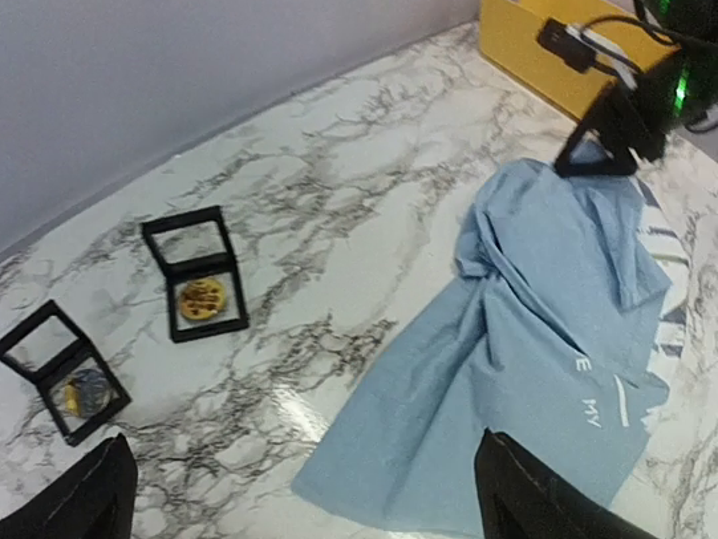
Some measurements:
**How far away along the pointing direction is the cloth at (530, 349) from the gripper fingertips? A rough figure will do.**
approximately 20 cm

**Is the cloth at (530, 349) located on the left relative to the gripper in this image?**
no

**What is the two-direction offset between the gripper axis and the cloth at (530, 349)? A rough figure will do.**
19 cm to the right, 14 cm down

